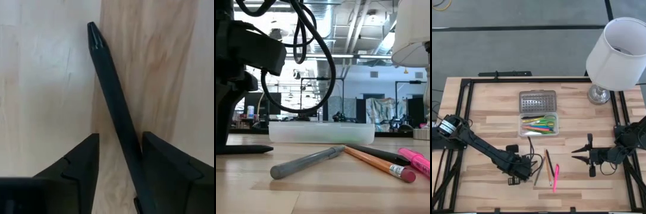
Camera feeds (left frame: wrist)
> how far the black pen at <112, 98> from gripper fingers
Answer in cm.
3
